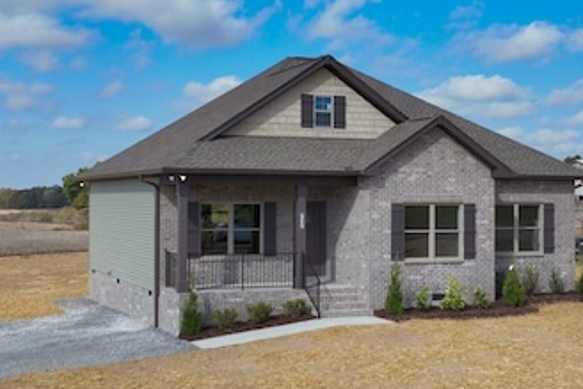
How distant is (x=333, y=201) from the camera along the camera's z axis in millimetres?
20306

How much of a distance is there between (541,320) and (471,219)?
117 inches

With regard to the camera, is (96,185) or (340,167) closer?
(340,167)

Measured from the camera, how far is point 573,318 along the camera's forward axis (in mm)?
18629

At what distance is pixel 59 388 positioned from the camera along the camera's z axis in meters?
12.4

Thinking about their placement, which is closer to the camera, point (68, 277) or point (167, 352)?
point (167, 352)

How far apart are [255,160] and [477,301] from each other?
6602 millimetres

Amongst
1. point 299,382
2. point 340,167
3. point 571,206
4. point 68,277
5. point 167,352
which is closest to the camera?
point 299,382

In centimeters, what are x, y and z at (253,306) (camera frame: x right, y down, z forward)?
(-86, 253, 1753)

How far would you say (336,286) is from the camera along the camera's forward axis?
61.6 feet

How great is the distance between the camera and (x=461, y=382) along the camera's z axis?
12305mm

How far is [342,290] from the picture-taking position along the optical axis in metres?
18.7

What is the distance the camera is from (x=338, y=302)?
18568 millimetres

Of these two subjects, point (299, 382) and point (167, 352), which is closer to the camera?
point (299, 382)

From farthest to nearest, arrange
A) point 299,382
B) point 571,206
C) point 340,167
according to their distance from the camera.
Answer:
point 571,206
point 340,167
point 299,382

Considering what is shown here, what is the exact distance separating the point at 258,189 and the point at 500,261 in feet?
23.6

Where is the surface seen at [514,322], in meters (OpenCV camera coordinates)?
(5.19, 2.97, 18.04)

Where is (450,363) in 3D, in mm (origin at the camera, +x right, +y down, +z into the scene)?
(2814, 2986, 13728)

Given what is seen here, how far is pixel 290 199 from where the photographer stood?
1986 cm

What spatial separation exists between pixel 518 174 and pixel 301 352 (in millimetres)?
9316

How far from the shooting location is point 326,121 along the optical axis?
20.9m

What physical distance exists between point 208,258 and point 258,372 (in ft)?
20.1

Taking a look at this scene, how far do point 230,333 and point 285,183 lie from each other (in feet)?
12.9
